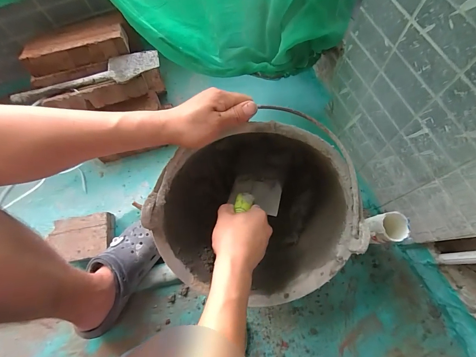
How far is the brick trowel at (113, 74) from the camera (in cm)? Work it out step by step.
Edge pixels: (10, 97), (159, 60)
Real size ~ 35.5 cm
Apparent size = sqrt((159 - 10)**2 + (97 - 60)**2) = 154 px
Focal length ~ 270 px
Distance = focal length * real size / apparent size = 270 * 35.5 / 154 = 62.2 cm
